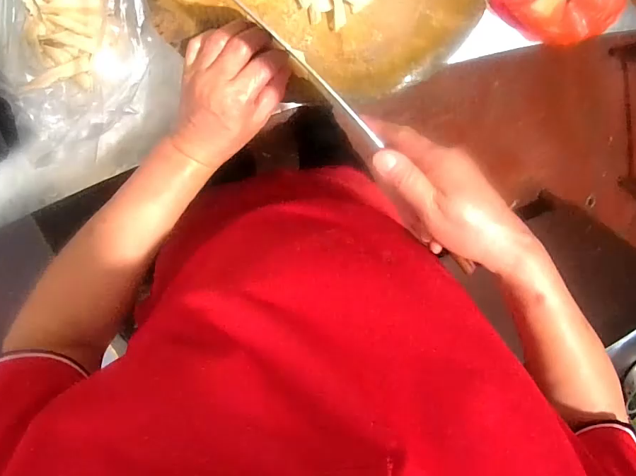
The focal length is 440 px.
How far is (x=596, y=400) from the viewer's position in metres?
0.312

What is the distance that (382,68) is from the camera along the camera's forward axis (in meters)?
0.422

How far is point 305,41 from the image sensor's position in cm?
40.0

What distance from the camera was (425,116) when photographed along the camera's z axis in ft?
4.639

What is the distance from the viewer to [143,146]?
49.9 centimetres

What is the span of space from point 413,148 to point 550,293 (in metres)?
0.158

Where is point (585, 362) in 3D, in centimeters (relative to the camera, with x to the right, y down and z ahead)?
(23.6, 9.9, 31.3)

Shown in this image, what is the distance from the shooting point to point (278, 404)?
8.41 inches

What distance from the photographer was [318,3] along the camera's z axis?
0.379m

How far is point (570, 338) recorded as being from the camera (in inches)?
12.32

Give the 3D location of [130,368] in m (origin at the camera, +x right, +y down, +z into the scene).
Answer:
(-0.110, 0.079, 0.236)

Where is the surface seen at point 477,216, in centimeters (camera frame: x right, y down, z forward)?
(11.8, -1.6, 30.7)

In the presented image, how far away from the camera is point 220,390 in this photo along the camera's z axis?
22.0 centimetres
